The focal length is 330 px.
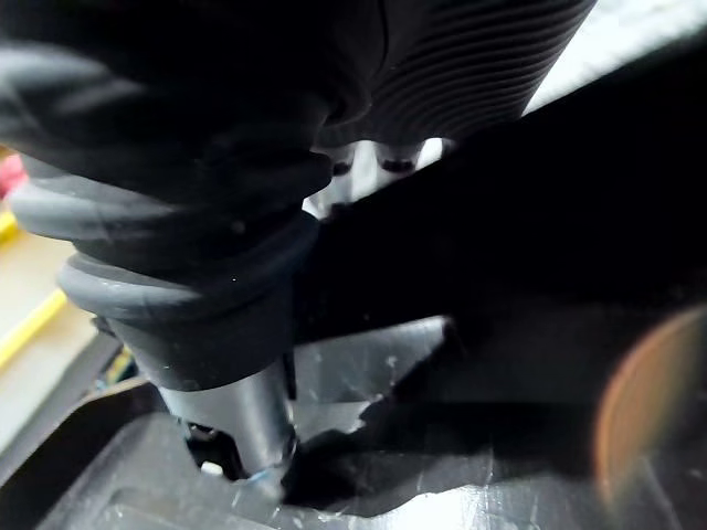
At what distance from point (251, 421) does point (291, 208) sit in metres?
0.052

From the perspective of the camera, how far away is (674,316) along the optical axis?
0.081 m

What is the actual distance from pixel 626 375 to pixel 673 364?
11 millimetres

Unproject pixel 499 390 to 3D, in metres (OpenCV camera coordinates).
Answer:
(0.044, 0.031, 0.094)

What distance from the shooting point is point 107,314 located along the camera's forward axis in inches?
2.30

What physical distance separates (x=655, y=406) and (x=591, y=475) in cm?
2.2

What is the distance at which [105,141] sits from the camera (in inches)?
1.61

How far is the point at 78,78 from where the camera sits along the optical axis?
0.127ft

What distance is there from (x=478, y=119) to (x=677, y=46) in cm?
5.3

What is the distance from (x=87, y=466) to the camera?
16.3 cm

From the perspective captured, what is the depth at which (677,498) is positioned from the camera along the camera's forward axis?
6.1 centimetres

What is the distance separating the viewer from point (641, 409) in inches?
2.87

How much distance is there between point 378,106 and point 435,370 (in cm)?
7.4

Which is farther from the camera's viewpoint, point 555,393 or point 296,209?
point 555,393

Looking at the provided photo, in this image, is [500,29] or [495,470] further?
[495,470]

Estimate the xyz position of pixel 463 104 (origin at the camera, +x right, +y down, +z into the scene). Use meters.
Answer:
(0.028, -0.042, 0.080)

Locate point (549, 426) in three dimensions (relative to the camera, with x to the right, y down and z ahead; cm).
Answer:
(5.4, 3.9, 8.8)

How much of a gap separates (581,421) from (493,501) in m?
0.030

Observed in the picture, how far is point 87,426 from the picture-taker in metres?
0.176

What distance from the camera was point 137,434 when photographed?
0.158 meters
